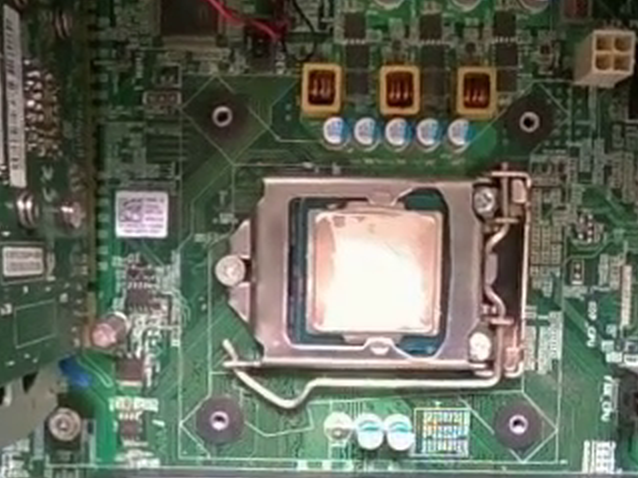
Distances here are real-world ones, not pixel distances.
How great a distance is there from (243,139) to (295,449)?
0.258 feet

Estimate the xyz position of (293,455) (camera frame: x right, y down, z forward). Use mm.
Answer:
(-7, 55, 197)

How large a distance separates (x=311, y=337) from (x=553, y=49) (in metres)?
0.092

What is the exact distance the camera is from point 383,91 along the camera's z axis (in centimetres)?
19.2

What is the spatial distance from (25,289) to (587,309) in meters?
0.133

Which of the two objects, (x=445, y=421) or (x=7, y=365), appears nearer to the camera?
(x=7, y=365)

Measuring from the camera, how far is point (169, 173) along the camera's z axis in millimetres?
198

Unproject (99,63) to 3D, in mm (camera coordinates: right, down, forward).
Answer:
(-54, -43, 198)

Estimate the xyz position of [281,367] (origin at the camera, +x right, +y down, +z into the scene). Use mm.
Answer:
(-10, 32, 196)

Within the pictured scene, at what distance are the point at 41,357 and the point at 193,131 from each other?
0.070 m

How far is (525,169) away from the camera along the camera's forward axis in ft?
0.653

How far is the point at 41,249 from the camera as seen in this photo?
15.7cm

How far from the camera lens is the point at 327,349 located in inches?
7.57

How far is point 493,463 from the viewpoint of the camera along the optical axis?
7.79 inches

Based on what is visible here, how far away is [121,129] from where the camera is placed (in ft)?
0.649

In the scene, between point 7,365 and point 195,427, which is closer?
point 7,365

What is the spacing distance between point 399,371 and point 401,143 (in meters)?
0.056

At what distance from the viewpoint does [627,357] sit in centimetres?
19.9

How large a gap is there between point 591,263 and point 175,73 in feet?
0.372

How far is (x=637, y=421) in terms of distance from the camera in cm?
19.4
